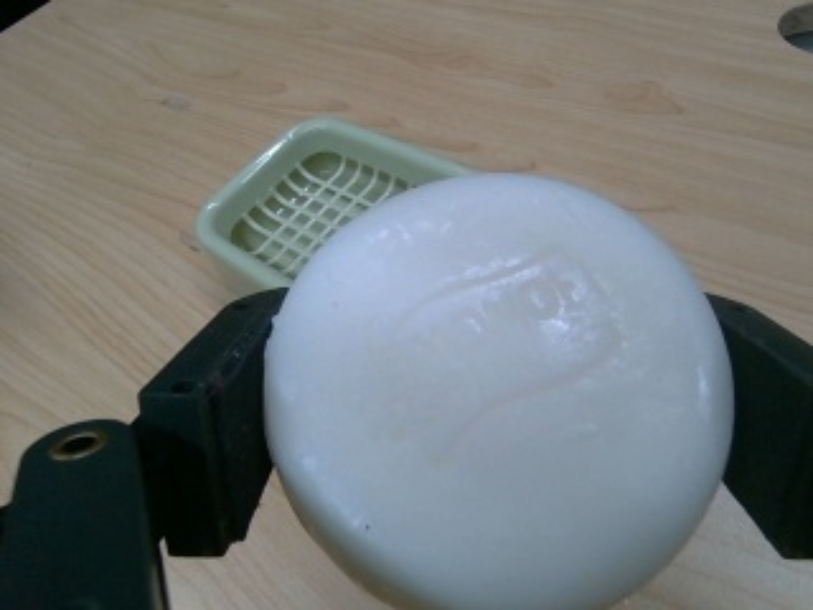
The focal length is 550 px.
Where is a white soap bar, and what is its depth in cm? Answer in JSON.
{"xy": [499, 385], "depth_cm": 7.0}
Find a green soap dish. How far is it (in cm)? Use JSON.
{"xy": [334, 169], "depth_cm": 26.3}
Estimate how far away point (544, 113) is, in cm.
28.1
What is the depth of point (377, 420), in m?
0.070
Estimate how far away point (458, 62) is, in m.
0.317
